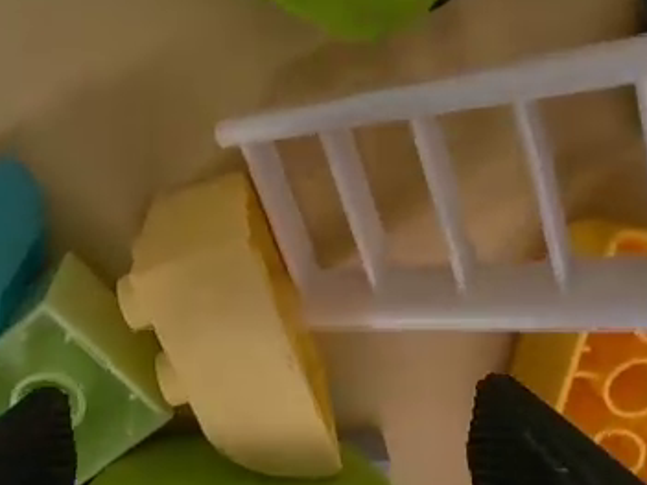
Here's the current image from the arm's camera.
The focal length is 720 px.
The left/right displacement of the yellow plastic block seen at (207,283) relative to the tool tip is 1.1 centimetres left.
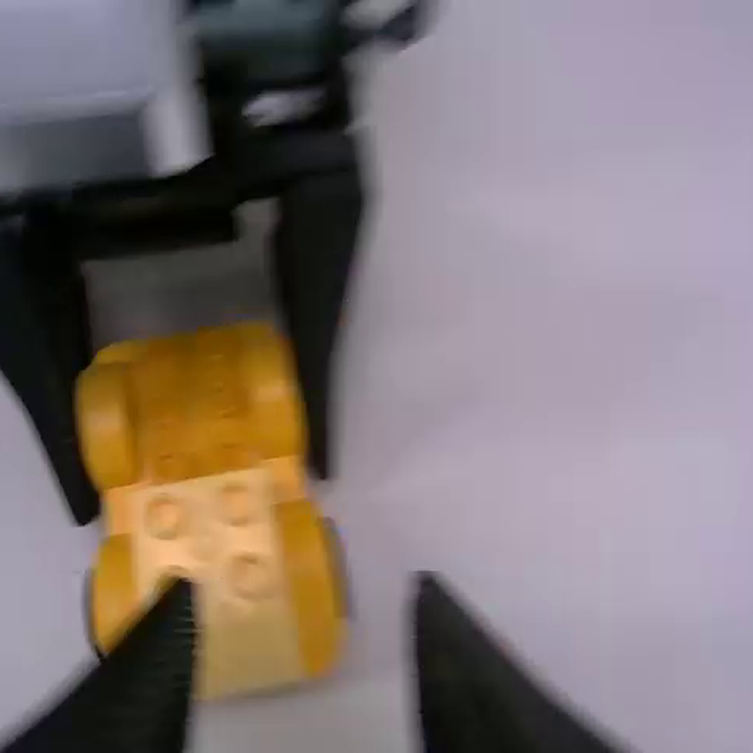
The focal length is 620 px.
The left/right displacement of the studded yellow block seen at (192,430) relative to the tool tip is 2.7 centimetres left.
